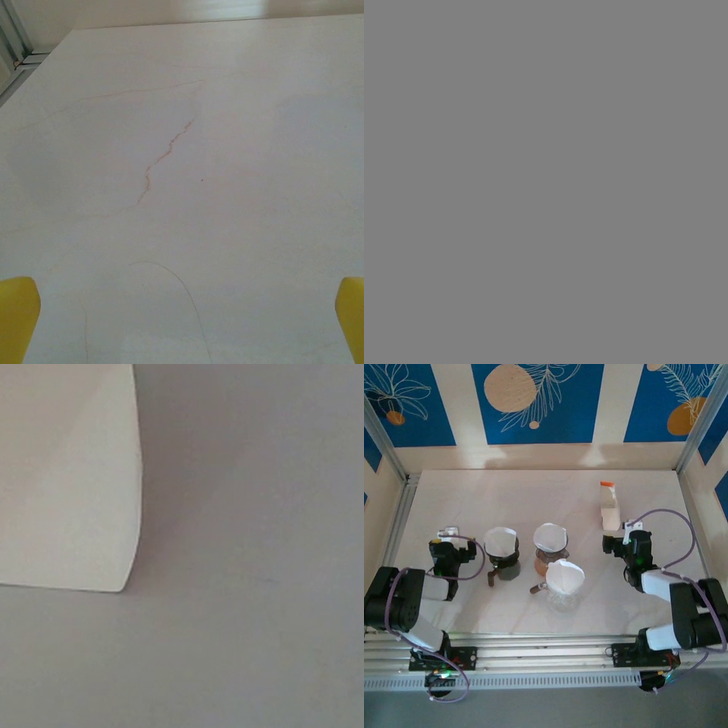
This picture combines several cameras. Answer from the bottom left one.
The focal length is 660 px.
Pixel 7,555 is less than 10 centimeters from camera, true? No
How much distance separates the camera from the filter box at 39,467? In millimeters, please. The filter box at 39,467 sits about 217 millimeters away.
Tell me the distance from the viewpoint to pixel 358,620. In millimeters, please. It's 200 millimeters away.
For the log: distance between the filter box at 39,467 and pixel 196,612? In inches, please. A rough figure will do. Around 3 inches.
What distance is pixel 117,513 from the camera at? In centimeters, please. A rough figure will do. Somewhere near 21 centimeters.
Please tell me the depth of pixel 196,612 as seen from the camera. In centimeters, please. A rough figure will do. I'd say 20 centimeters.
